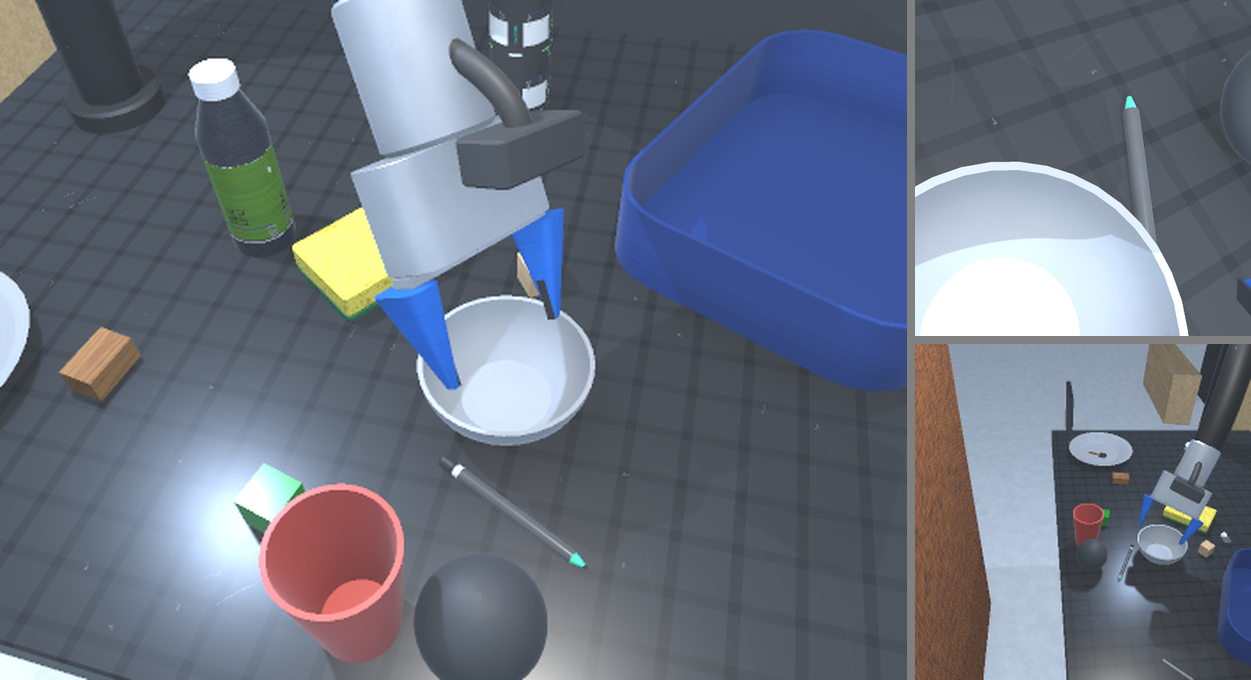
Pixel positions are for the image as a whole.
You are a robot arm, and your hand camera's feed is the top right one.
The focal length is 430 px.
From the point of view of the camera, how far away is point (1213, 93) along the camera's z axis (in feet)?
0.761

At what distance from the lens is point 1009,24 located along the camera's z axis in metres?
0.212

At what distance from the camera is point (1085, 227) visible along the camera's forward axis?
6.25 inches

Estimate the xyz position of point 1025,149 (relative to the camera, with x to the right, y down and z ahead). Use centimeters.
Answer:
(-2.6, -0.8, 18.9)

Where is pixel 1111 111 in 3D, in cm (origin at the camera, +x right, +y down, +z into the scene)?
(1.4, -2.8, 21.0)

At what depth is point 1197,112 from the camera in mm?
224

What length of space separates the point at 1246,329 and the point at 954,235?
130 millimetres

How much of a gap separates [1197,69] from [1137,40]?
1.44 inches

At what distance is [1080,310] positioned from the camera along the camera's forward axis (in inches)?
6.48

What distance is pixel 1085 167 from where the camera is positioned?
19.4 cm

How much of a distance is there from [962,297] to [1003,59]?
11.1cm

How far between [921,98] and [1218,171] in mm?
145

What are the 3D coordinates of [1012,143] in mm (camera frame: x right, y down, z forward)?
(-31, -11, 189)

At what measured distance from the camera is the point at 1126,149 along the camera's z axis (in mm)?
204

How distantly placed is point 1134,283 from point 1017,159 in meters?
0.073

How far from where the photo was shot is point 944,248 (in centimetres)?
15.3

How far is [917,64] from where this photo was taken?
0.624ft
